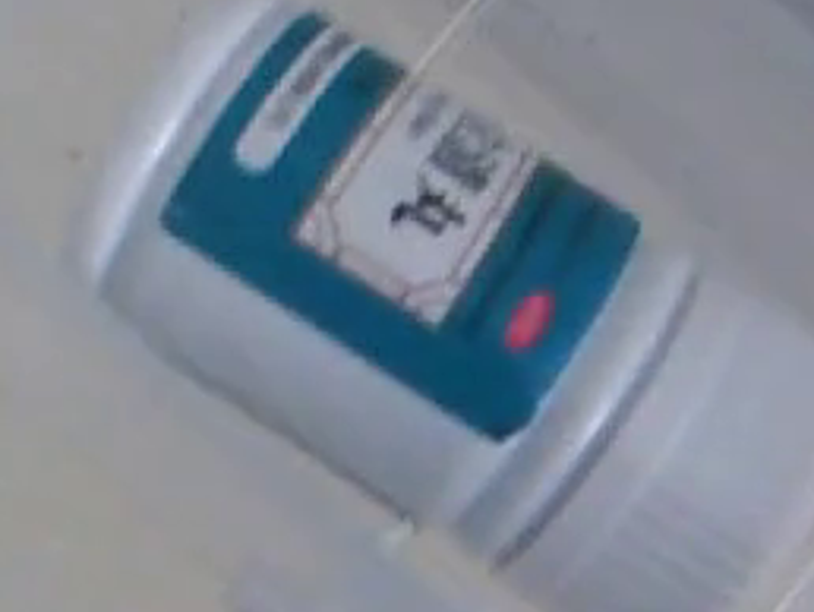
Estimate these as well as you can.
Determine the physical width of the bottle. About 35 millimetres, judging by the image.
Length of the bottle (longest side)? I'd say 73 millimetres.
